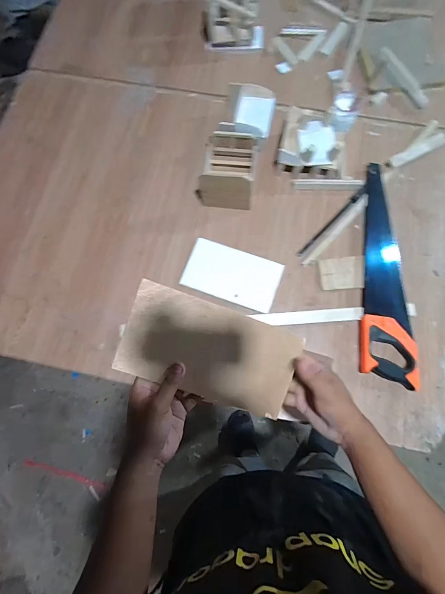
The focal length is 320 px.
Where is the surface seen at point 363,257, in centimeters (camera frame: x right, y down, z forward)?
(32.6, -9.1, 74.1)

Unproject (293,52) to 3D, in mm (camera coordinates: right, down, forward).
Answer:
(201, -687, 903)

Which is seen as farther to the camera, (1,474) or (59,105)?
(1,474)

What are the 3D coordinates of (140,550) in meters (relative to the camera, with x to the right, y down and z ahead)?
(-0.092, 0.286, 0.362)

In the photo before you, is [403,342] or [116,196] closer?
[403,342]

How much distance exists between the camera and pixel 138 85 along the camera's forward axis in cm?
91.6

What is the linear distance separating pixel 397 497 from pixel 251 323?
264mm

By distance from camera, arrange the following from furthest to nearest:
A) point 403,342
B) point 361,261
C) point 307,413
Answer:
point 361,261
point 403,342
point 307,413

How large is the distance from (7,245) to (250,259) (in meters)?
0.593

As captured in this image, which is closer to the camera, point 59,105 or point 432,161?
point 432,161

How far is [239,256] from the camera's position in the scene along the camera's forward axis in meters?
0.765

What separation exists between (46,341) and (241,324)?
531 millimetres

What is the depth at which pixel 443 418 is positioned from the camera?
650 millimetres

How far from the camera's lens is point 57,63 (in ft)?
3.113

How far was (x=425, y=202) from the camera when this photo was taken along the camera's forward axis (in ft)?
2.587

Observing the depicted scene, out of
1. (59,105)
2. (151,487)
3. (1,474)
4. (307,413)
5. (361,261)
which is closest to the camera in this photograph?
(151,487)

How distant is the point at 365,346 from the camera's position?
66.4 centimetres

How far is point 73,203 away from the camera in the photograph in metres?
0.813

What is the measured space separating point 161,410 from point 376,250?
1.986ft

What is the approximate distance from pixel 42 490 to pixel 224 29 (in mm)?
1686

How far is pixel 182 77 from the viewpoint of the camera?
0.933 m

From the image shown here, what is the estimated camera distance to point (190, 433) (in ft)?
4.296

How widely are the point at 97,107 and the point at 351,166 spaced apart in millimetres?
723
